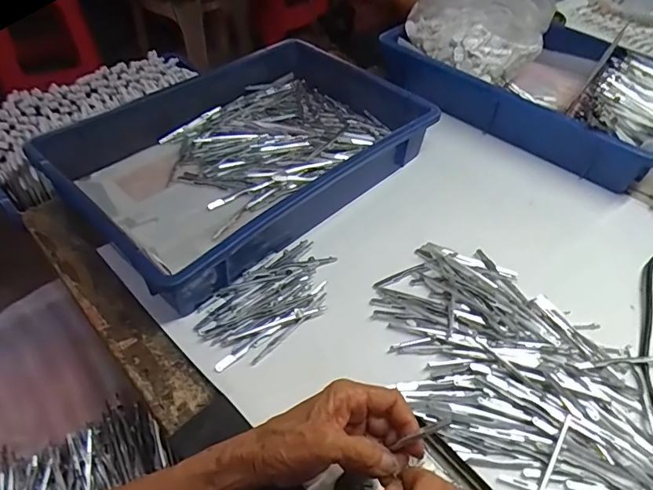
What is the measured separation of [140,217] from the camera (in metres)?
0.585

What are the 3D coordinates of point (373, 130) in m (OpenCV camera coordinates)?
(0.069, -0.166, 0.703)

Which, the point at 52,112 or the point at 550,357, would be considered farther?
the point at 52,112

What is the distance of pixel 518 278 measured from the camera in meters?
0.529

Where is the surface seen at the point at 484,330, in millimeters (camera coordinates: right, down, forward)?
(155, 83, 473)

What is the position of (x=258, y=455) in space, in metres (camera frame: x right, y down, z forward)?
(-0.046, 0.142, 0.326)

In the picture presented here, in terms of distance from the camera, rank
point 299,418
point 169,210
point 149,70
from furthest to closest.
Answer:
point 149,70 → point 169,210 → point 299,418

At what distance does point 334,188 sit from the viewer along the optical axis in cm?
54.9

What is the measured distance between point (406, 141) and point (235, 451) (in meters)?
0.429

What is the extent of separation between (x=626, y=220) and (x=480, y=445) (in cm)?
38.4

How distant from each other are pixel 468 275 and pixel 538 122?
276 mm

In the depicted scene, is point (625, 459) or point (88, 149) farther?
point (88, 149)

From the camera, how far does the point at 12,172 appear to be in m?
0.818

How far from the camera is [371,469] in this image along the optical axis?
12.83 inches

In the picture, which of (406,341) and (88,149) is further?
(88,149)

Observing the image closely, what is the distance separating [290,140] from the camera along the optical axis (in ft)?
2.242

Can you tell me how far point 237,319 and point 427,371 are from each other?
0.621 ft

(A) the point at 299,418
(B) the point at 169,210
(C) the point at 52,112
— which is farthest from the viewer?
(C) the point at 52,112

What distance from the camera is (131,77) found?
96.8cm

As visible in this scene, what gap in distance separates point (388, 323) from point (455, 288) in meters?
0.083

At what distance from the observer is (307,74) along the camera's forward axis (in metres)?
0.814

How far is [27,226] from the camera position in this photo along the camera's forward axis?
1.960 ft

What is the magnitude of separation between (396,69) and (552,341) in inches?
17.96
